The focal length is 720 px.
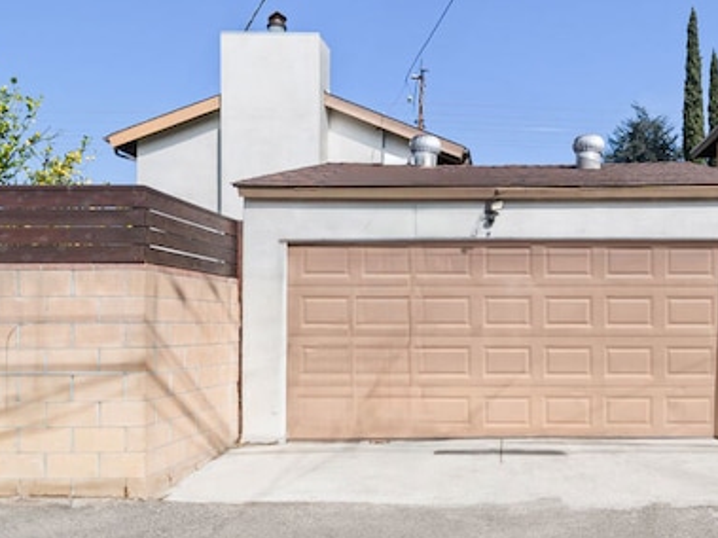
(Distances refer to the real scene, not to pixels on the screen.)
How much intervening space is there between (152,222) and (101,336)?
43.2 inches

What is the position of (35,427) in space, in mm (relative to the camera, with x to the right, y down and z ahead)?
(-2754, 1344, 5858)

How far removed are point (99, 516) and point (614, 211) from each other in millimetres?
6576

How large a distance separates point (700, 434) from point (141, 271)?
21.7 feet

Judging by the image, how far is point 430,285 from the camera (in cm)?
869

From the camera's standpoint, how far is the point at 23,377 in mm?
5884

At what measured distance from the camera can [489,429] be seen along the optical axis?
8.57 metres

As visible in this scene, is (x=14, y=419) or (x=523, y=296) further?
(x=523, y=296)

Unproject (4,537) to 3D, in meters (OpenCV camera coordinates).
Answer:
(-2.55, 1.93, 4.89)

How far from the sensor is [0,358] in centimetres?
588

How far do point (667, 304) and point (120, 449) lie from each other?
6.37 meters

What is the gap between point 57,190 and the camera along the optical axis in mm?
6054

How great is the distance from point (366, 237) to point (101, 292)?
3532 mm

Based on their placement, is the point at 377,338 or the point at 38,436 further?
the point at 377,338

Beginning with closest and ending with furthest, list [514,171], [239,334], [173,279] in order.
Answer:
1. [173,279]
2. [239,334]
3. [514,171]

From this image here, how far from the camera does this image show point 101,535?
16.4 feet

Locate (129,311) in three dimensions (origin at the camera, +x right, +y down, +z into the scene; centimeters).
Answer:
(-197, 36, 604)

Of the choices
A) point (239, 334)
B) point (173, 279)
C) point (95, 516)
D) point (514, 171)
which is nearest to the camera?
point (95, 516)

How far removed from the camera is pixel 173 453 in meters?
6.51

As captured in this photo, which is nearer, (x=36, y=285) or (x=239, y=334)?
(x=36, y=285)

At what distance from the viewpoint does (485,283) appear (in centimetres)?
873

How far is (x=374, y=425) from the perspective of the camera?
8.50m

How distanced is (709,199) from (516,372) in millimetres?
2959
